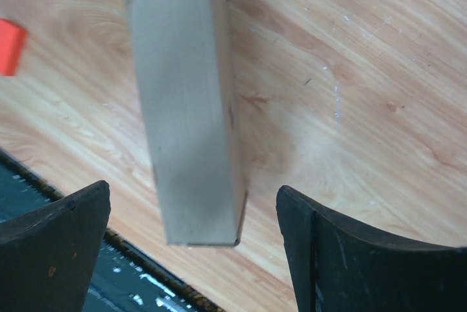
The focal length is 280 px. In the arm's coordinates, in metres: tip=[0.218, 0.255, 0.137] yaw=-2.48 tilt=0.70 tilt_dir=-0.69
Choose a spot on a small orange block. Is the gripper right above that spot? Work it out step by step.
Small orange block: at (10, 35)
Going straight down, the gripper lands at: (202, 174)
Offset right in the picture: about -0.208 m
Offset up in the picture: about 0.110 m
Picture right, in the arm's axes = (cos(yaw), sin(yaw)) = (cos(-2.48), sin(-2.48)) = (-0.789, -0.614)
Picture up, in the arm's axes = (-sin(yaw), cos(yaw)) = (0.614, -0.789)
Move = offset right * picture right + offset up * picture up = -0.208 * (-0.789, -0.614) + 0.110 * (0.614, -0.789) = (0.232, 0.041) m
Target = tip + move = (0.218, 0.255) + (0.232, 0.041) = (0.450, 0.296) m
Distance to move = sqrt(0.232^2 + 0.041^2) = 0.236 m
Lined up (within 0.02 m)? 0.236 >= 0.02, so no
